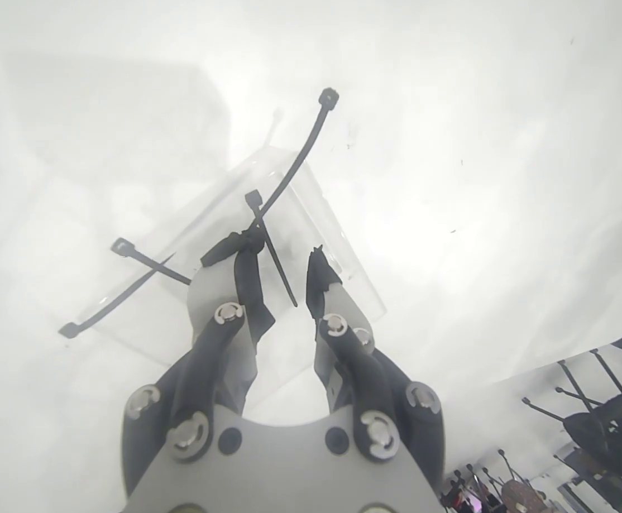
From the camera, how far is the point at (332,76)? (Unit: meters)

roughly 0.115 meters

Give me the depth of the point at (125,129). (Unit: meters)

roughly 0.094 meters

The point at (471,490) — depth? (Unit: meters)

roughly 3.087 meters

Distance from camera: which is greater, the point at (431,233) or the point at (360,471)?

the point at (431,233)

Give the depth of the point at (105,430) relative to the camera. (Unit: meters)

roughly 0.155 meters

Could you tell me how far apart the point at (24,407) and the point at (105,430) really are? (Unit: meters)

roughly 0.049 meters

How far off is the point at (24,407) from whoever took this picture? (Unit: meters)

roughly 0.127 meters

